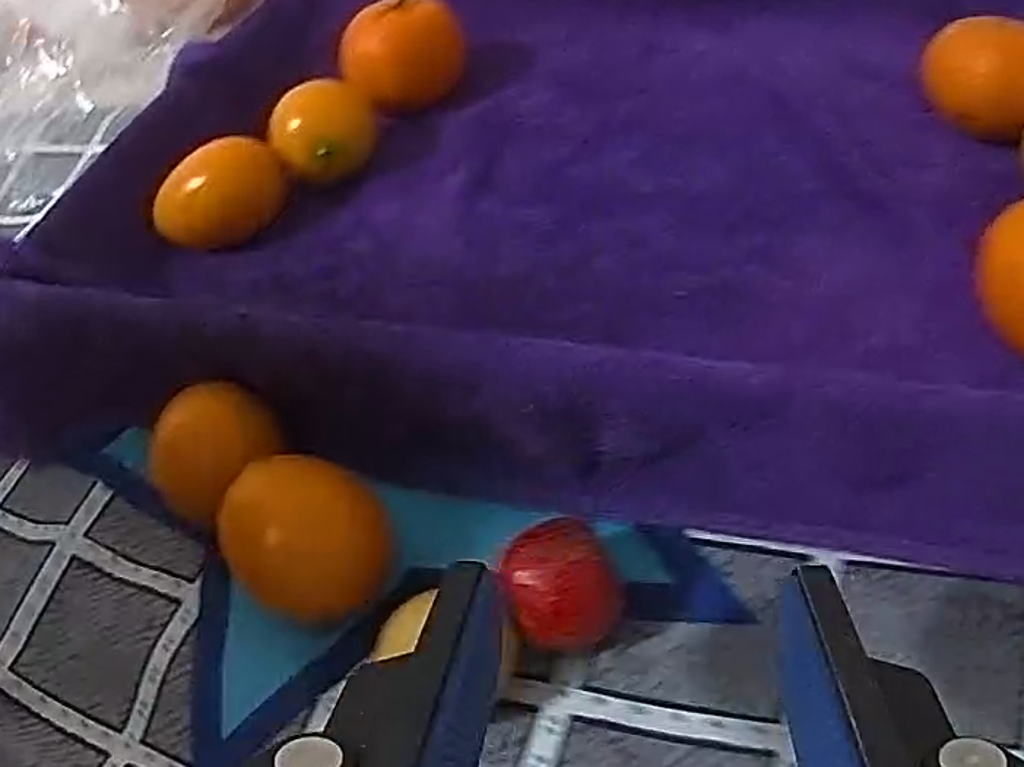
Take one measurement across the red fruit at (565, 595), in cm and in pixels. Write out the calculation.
Physical span ≈ 2.4 cm
Edge pixels: (540, 523), (585, 650)
Span in pixels = sqrt((585 - 540)^2 + (650 - 523)^2) = 135 px
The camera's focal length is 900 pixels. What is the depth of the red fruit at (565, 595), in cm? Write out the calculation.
Depth = focal length * physical span / span in pixels = 900 * 2.4 / 135 = 16.0 cm
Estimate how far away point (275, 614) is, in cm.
17.2
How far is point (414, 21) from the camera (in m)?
0.268
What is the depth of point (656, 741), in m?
0.146
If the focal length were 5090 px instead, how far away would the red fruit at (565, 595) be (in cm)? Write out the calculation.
Depth = focal length * physical span / span in pixels = 5090 * 2.4 / 135 = 90.5 cm
